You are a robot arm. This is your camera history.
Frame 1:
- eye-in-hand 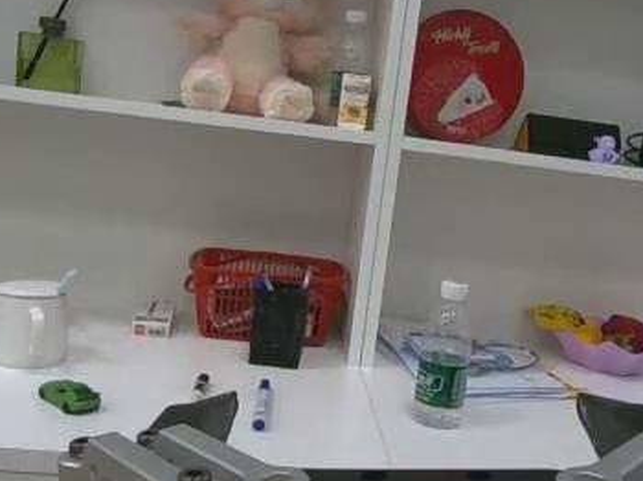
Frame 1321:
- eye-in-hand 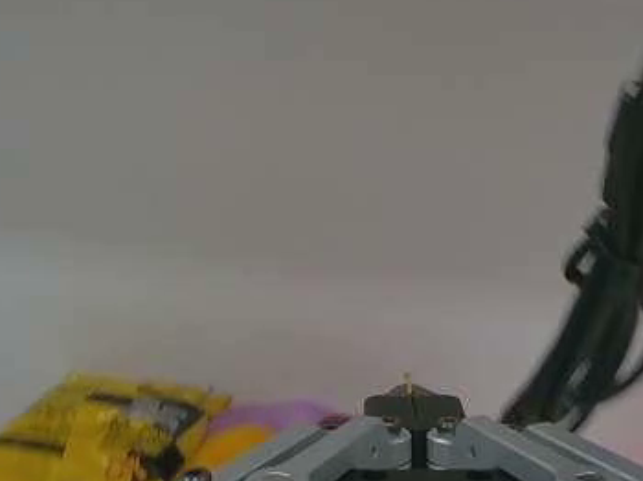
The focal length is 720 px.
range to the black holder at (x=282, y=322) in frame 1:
1.02 m
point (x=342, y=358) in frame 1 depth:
1.10 m
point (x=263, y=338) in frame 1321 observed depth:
0.48 m
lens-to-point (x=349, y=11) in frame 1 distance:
1.10 m
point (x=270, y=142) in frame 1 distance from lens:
1.21 m
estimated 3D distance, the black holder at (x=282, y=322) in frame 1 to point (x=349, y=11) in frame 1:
0.48 m
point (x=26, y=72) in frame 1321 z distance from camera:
0.44 m
